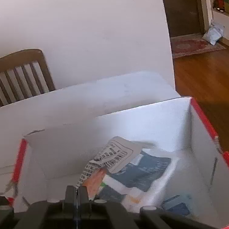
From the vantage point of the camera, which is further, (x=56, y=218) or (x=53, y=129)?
(x=53, y=129)

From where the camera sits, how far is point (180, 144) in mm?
362

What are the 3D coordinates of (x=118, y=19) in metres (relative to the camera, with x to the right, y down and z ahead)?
(0.034, -0.496, 1.115)

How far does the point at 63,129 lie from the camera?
0.323m

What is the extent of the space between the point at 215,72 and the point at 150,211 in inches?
82.17

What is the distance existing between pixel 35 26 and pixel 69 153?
0.932 m

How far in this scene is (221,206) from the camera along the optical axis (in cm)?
25.2

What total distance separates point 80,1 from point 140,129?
926mm

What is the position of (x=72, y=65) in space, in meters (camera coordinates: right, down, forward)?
(-0.219, -0.270, 1.205)

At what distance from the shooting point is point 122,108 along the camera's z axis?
511mm

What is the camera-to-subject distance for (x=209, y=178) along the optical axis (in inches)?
11.40

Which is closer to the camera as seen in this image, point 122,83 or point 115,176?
point 115,176

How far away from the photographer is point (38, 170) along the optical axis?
0.332 m

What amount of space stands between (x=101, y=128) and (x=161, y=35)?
1.033 m

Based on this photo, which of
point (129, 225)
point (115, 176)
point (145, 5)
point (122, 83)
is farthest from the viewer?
point (145, 5)

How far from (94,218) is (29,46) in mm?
1171

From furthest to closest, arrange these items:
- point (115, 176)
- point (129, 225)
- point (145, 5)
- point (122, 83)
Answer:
point (145, 5)
point (122, 83)
point (115, 176)
point (129, 225)

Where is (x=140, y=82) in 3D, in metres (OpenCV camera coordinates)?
(0.067, -0.083, 0.586)

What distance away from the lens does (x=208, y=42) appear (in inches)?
95.52

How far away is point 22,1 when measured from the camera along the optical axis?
3.169 ft

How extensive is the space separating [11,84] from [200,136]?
1097mm

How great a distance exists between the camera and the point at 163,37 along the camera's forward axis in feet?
3.989
